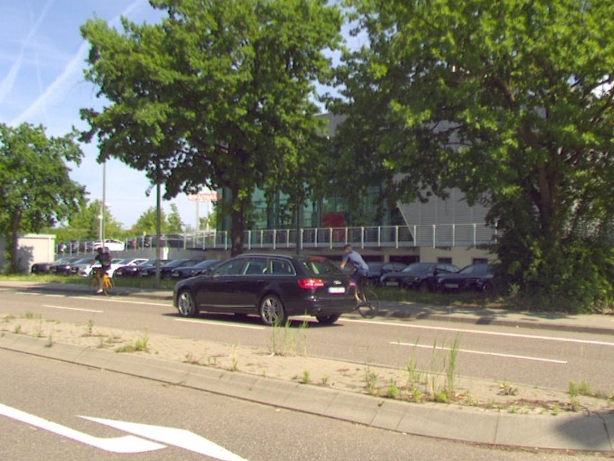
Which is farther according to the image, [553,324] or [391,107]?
[391,107]

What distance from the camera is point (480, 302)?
19.6 metres

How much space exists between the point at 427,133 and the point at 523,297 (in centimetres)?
568

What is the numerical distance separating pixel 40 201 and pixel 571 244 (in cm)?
2978

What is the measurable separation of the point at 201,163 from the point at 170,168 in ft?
5.16

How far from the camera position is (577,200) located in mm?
20934

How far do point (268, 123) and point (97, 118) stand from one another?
632cm

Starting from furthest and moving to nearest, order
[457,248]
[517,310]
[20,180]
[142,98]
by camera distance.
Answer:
1. [457,248]
2. [20,180]
3. [142,98]
4. [517,310]

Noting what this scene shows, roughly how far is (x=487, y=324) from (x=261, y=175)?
1459 cm

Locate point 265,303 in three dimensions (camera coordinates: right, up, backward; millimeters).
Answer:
(-813, -1428, -14098)

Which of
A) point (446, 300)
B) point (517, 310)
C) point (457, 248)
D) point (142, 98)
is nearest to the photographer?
point (517, 310)

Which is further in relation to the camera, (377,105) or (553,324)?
(377,105)

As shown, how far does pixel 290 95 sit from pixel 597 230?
10.6 m

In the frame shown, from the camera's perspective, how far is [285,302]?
13683 millimetres

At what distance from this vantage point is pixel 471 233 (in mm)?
41119

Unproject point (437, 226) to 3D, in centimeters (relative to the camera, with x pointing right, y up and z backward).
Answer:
(813, 21, -4270)

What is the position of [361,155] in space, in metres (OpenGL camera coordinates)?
(1.70, 2.23, -21.37)

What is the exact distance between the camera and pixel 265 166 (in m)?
27.7

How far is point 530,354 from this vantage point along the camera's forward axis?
1015 centimetres

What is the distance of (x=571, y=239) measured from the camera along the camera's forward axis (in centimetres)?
1985

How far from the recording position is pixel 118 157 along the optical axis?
79.9 feet

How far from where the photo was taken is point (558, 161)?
18390 mm
